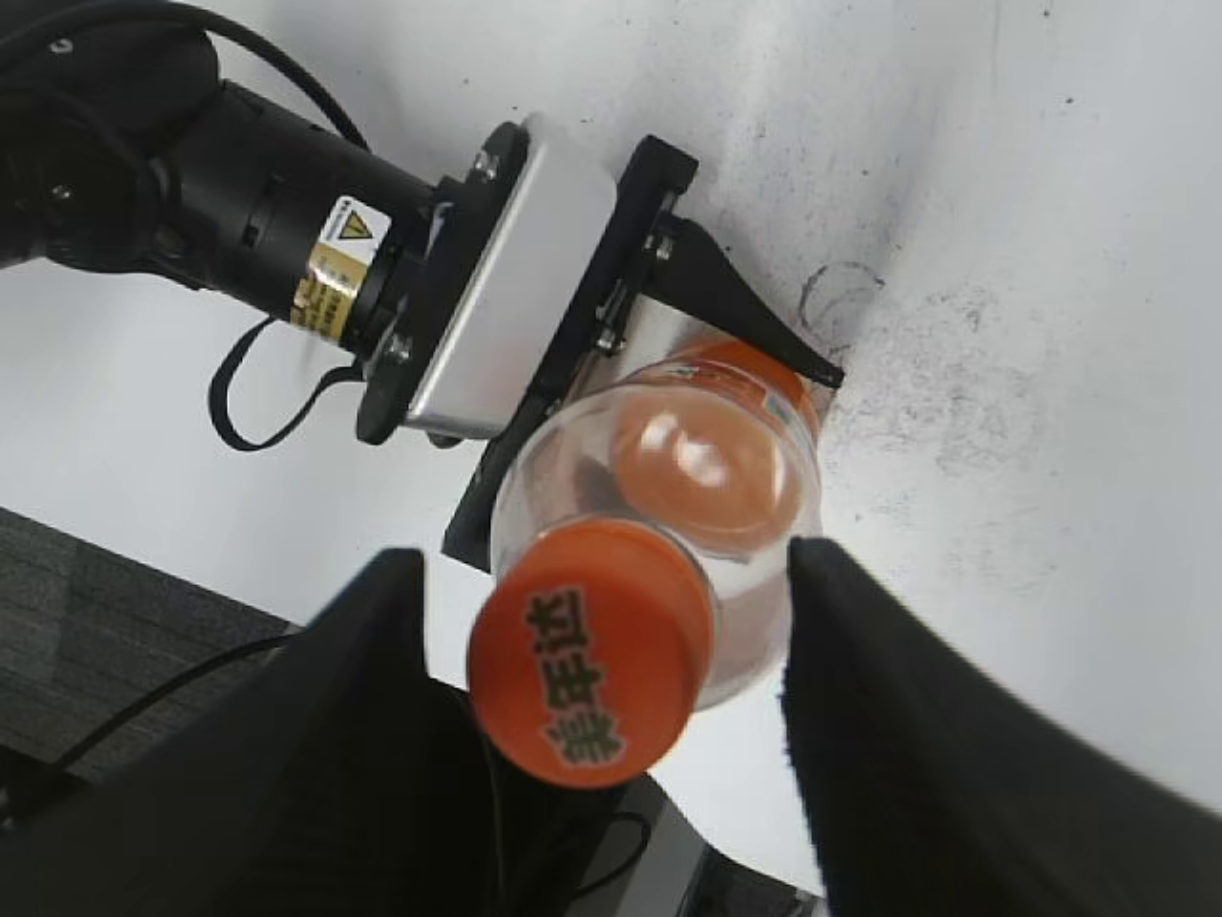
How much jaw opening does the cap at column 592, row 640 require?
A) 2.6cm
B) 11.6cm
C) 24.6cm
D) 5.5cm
A
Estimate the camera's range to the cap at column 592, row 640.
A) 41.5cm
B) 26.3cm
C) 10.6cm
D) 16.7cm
C
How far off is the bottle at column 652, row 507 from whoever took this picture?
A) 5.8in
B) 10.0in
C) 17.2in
A
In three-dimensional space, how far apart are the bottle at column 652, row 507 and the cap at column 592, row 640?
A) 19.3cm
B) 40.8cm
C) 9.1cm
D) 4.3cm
D
